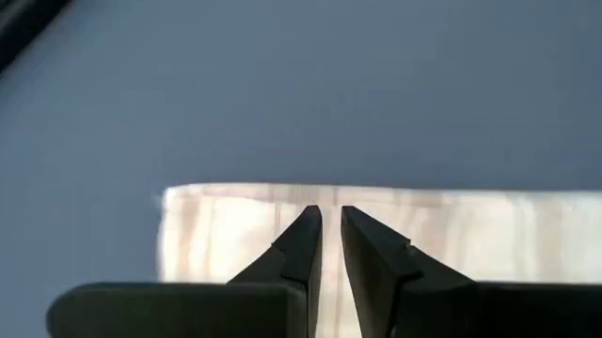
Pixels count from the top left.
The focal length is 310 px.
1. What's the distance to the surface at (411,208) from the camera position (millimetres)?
about 209 mm
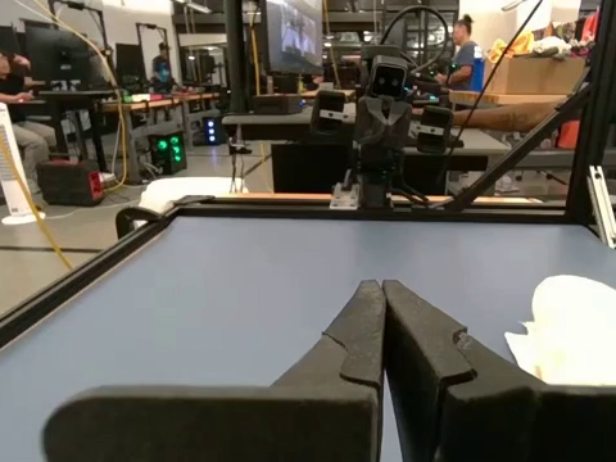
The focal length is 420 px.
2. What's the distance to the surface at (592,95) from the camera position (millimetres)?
about 665 mm
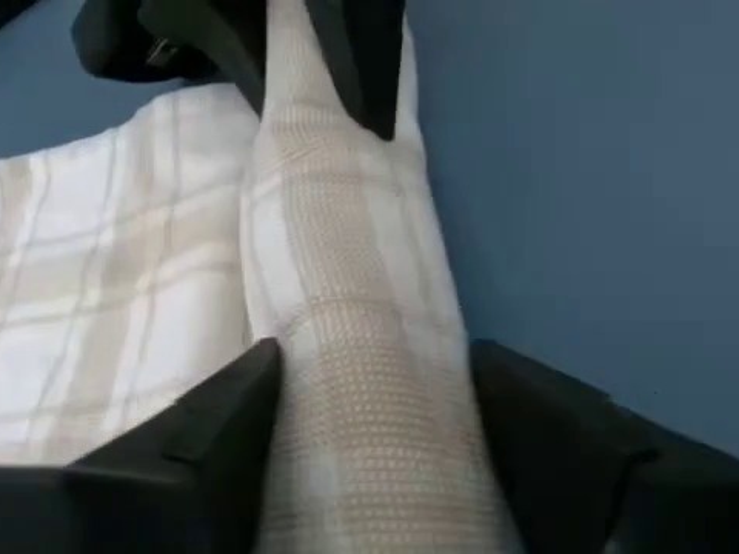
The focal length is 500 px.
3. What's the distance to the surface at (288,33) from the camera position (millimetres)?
about 136 mm
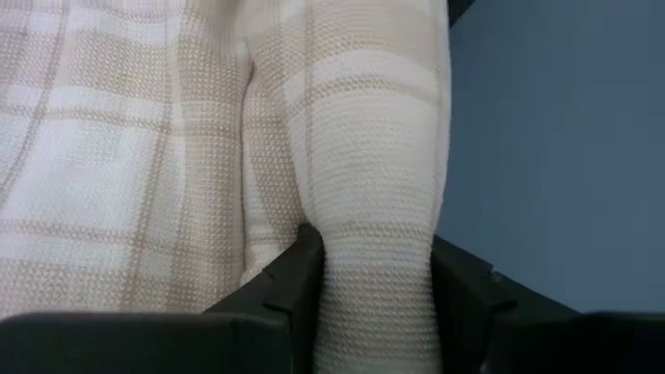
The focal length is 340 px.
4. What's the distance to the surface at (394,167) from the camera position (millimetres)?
about 85 mm
